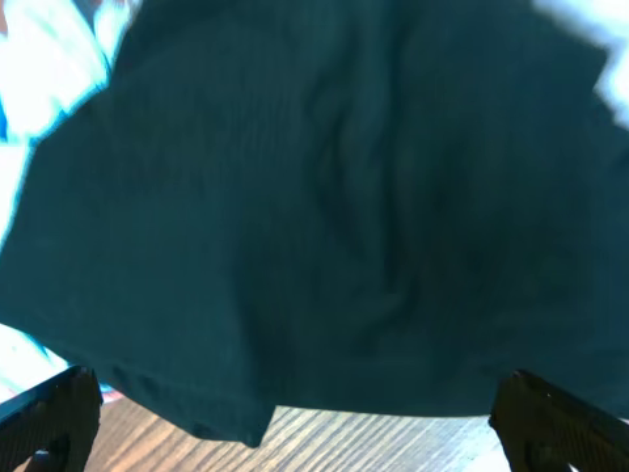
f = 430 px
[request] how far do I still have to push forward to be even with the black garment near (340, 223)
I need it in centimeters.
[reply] 8.2
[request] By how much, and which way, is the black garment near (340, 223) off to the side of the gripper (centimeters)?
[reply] 1.7 right
